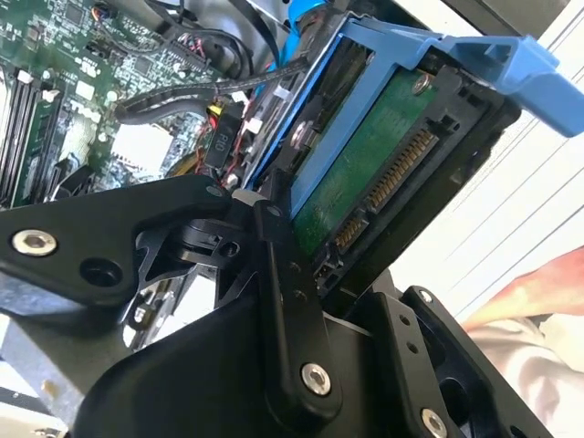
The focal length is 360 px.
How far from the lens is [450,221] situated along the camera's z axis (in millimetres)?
392

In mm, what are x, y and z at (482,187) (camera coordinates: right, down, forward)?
(197, -31, 370)

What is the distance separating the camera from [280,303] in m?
0.079

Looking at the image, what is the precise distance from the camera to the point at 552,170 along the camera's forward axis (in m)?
0.358

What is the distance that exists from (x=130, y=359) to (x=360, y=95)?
0.104m

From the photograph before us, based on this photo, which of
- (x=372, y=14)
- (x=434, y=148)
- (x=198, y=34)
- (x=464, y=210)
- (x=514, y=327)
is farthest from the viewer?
(x=514, y=327)

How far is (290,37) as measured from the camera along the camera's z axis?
0.212 metres

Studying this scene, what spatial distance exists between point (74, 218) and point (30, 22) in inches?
12.21

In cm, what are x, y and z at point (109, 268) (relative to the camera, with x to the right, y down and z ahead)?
(-3.6, 1.0, 7.0)

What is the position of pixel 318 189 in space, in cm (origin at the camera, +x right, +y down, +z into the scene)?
(1.0, -1.0, 13.0)

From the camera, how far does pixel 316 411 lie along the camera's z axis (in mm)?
61

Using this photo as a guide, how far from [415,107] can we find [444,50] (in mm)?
17

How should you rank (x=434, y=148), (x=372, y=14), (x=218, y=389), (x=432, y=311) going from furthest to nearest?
(x=372, y=14) > (x=432, y=311) > (x=434, y=148) > (x=218, y=389)

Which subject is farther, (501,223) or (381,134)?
(501,223)

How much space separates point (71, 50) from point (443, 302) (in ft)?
1.565

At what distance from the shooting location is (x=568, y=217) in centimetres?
39.1

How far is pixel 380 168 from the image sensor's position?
0.333ft

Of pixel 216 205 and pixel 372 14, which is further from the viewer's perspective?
pixel 372 14

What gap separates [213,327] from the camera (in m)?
0.075

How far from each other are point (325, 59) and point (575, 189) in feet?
1.124

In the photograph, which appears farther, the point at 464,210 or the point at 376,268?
the point at 464,210

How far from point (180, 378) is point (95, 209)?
42mm

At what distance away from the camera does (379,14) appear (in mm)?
164
